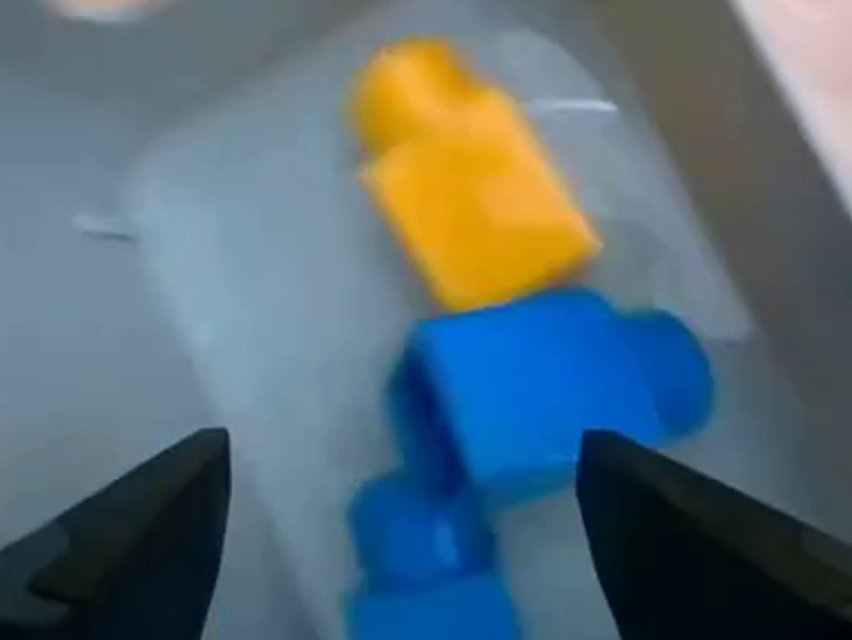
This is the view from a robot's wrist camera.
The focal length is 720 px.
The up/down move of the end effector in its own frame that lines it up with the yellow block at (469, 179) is 3.5 centimetres up.
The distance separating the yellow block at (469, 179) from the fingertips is 5.7 centimetres.
